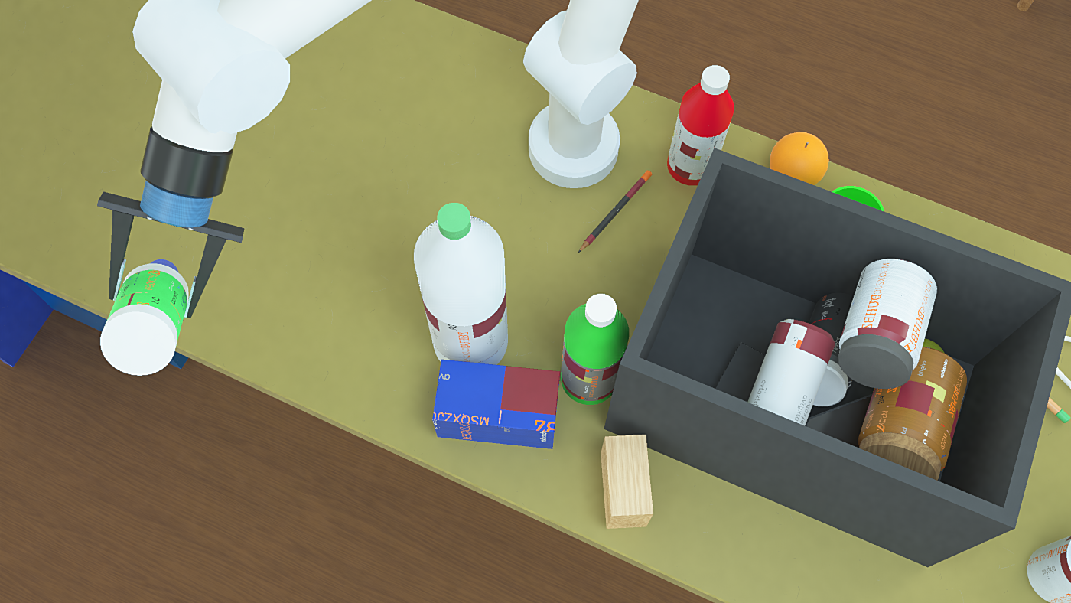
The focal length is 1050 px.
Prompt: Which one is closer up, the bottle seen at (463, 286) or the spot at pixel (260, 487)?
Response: The bottle seen at (463, 286).

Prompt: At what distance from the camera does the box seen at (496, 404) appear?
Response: Roughly 112.7 cm.

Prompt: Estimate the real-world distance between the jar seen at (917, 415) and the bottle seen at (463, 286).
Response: Roughly 45.6 cm.

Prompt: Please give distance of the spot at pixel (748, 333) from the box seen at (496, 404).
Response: Roughly 32.1 cm.

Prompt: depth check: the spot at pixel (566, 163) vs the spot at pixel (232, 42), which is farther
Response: The spot at pixel (566, 163).

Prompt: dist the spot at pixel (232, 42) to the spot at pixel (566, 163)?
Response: Roughly 54.9 cm.

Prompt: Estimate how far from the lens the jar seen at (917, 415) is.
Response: Roughly 101.0 cm.

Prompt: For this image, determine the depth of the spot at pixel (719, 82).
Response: Roughly 115.0 cm.

